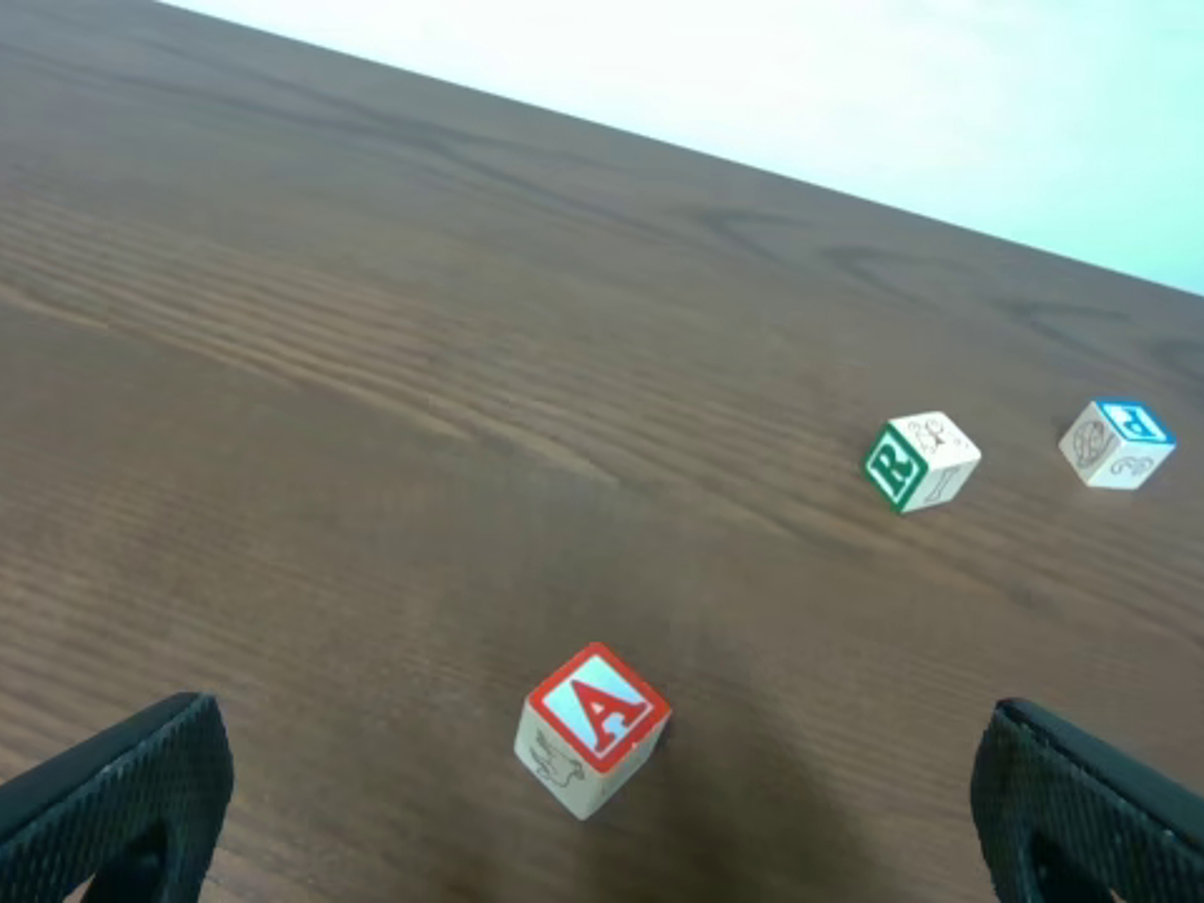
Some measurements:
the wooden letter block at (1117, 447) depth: 14.4 inches
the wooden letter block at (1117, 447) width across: 1.6 inches
